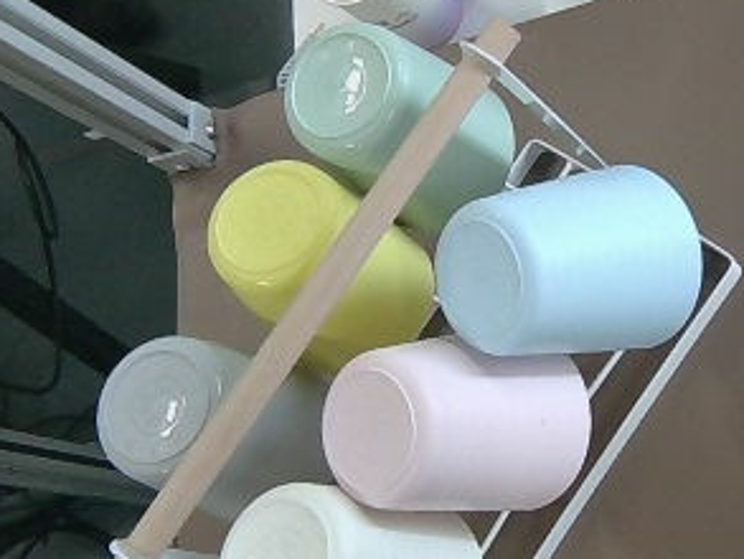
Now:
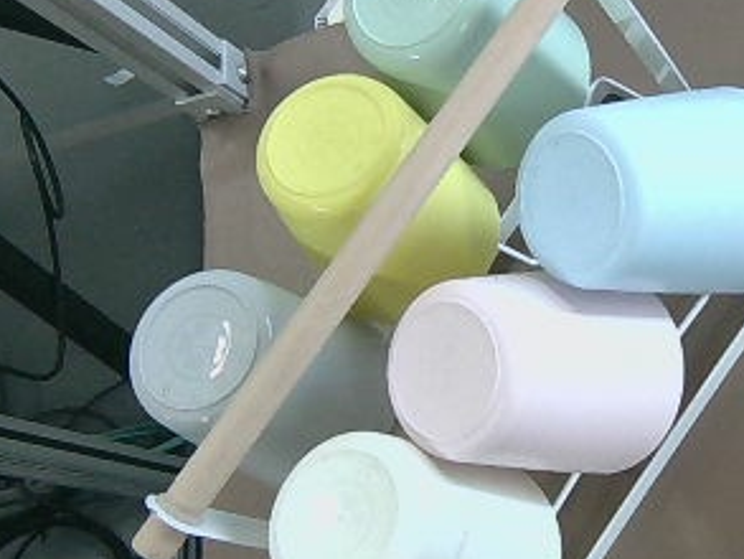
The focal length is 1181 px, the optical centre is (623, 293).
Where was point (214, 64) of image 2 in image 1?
[182, 124]
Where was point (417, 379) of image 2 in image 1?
[345, 438]
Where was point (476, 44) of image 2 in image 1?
[401, 133]
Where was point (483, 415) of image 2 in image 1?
[402, 470]
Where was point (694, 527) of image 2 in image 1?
[614, 553]
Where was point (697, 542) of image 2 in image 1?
out of view
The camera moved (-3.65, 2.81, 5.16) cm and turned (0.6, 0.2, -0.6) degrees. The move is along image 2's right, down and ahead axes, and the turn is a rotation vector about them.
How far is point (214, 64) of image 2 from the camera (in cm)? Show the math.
Same point in image 1: (182, 124)
Lens distortion: small
With the camera's turn undone = (182, 124) rotated by (-0.6, -0.2, 0.6) degrees = (180, 132)
Parallax in y = 132 - 64 = 68 px
Pixels from centre = 132 - 293 = -161 px
Depth = (focal length × move down - pixels from centre × move ahead) / parallax = (1181 × 2.81 - (-161) × 5.16) / 68 = (3318.61 - (-830.76)) / 68 = 4149.37 / 68 = 61.0 cm
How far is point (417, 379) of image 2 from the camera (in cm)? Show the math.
Same point in image 1: (345, 438)
Lens distortion: small
With the camera's turn undone = (345, 438) rotated by (-0.6, -0.2, 0.6) degrees = (339, 448)
Parallax in x = 339 - 417 = -78 px
Pixels from centre = 339 - 623 = -284 px
Depth = (focal length × move right - pixels from centre × move ahead) / parallax = (1181 × (-3.65) - (-284) × 5.16) / (-78) = (-4310.65 - (-1465.44)) / (-78) = -2845.21 / (-78) = 36.5 cm
